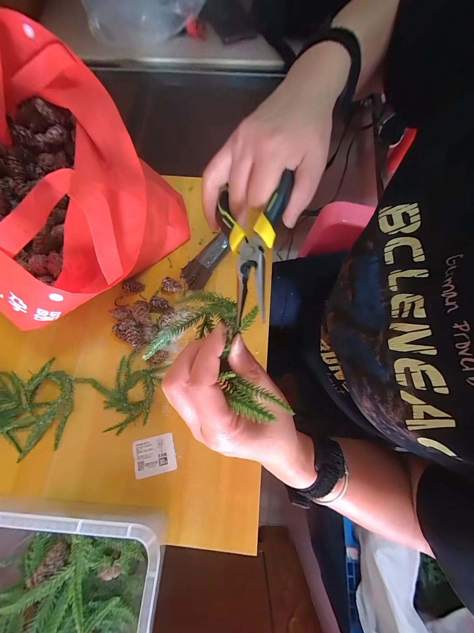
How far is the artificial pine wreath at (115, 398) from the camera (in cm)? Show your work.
Edges: (74, 380), (166, 366)
Real size across the line of sight ≈ 13.6 cm
Apparent size = √((166 − 74)² + (380 − 366)²) = 93 px
Focal length ≈ 240 px
Depth = focal length × real size / apparent size = 240 × 13.6 / 93 = 35.1 cm
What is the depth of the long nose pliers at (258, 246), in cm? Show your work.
Edges: (293, 171), (261, 318)
Real size across the line of sight ≈ 11.7 cm
Apparent size = √((293 − 261)² + (318 − 171)²) = 150 px
Depth = focal length × real size / apparent size = 240 × 11.7 / 150 = 18.7 cm
